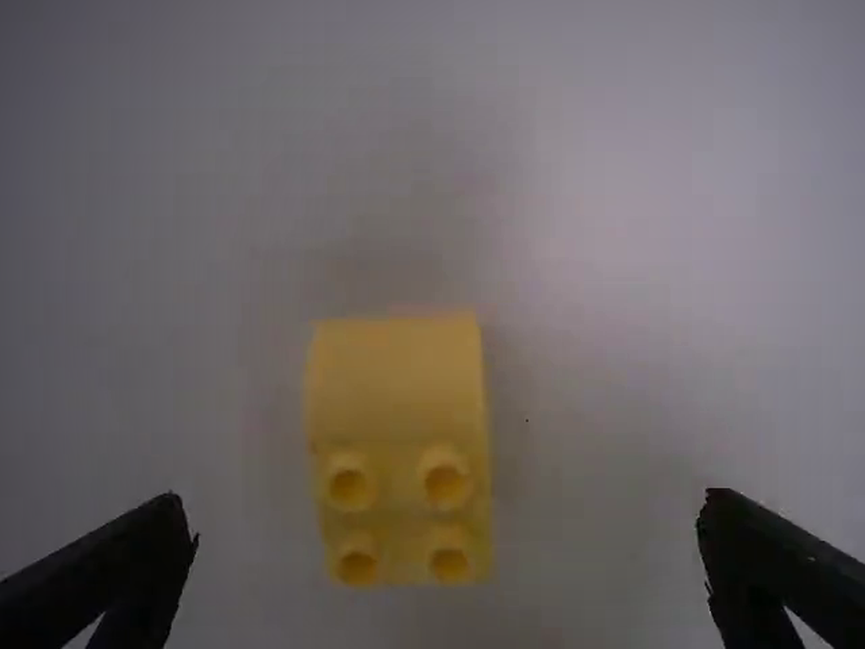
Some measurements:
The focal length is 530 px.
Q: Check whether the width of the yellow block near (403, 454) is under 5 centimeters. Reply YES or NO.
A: YES
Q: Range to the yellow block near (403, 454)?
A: Close to 9.0 centimeters.
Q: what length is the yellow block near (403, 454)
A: Maybe 4.8 centimeters.
